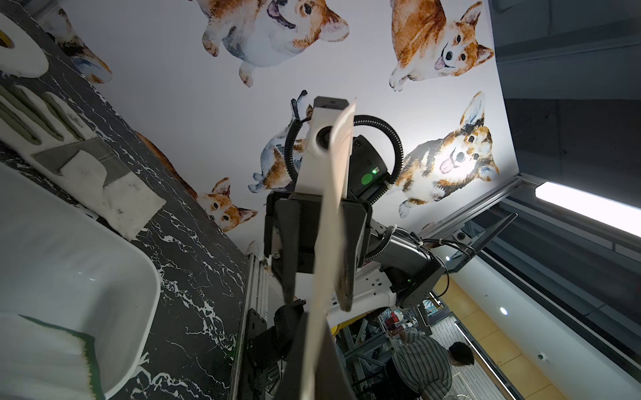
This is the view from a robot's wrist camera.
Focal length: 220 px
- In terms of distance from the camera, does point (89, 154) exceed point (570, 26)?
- no
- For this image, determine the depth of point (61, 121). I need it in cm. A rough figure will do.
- 36 cm
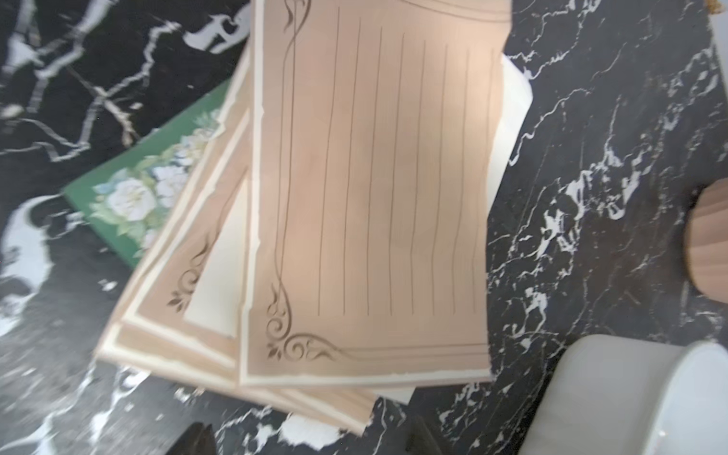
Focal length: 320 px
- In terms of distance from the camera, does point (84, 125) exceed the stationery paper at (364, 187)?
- no
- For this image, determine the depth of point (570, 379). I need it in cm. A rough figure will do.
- 25 cm
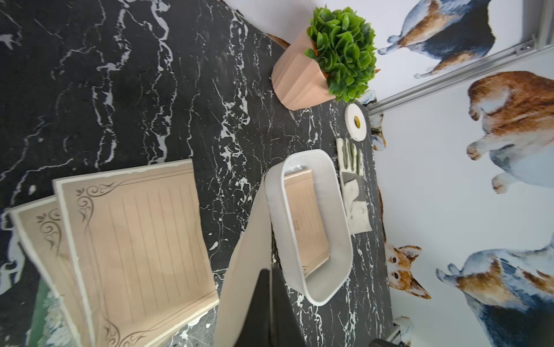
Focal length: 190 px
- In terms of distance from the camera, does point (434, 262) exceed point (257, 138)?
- yes
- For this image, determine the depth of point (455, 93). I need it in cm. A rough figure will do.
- 61 cm
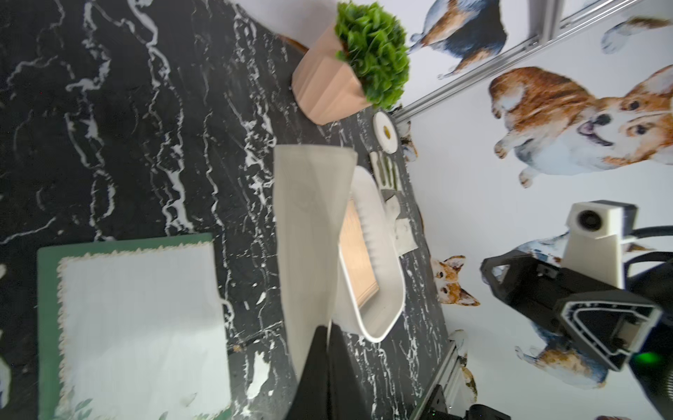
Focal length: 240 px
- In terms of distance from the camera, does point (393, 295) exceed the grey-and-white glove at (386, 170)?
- no
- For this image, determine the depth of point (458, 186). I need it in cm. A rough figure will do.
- 75 cm
